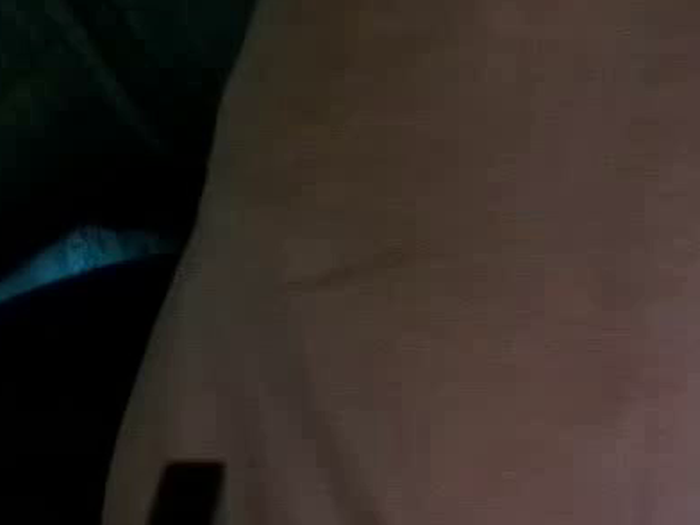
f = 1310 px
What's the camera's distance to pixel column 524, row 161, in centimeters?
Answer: approx. 30.3 cm
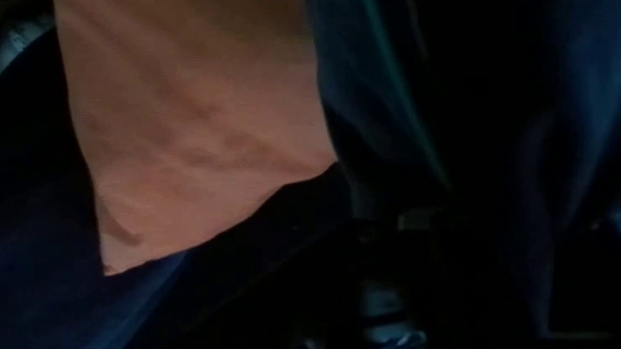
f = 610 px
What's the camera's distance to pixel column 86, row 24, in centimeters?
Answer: approx. 27.5 cm
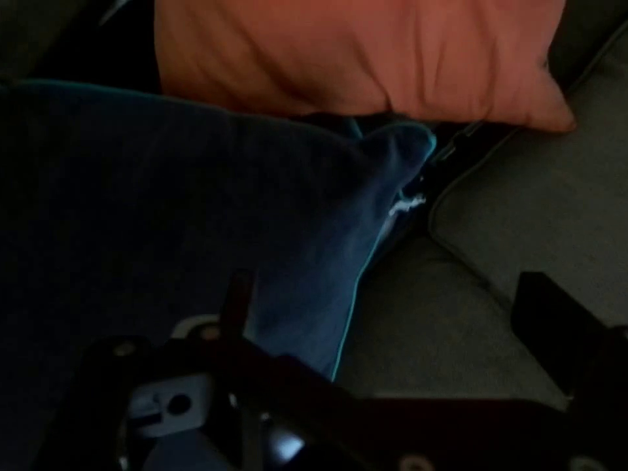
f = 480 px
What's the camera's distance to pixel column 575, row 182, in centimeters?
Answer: approx. 45.7 cm
